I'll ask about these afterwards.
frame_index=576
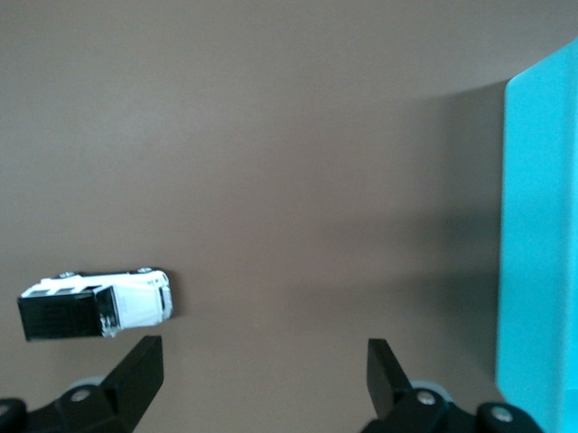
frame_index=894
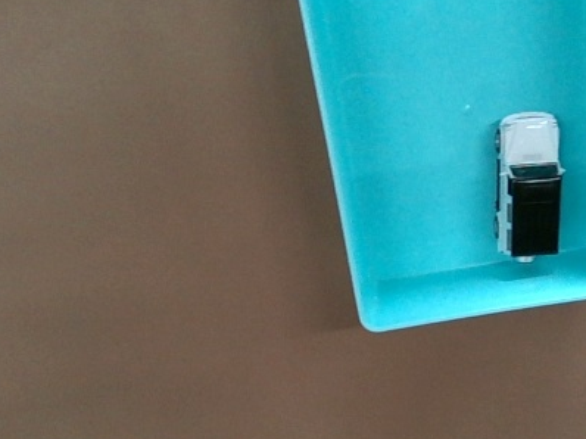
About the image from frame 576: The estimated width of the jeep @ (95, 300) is 58 mm.
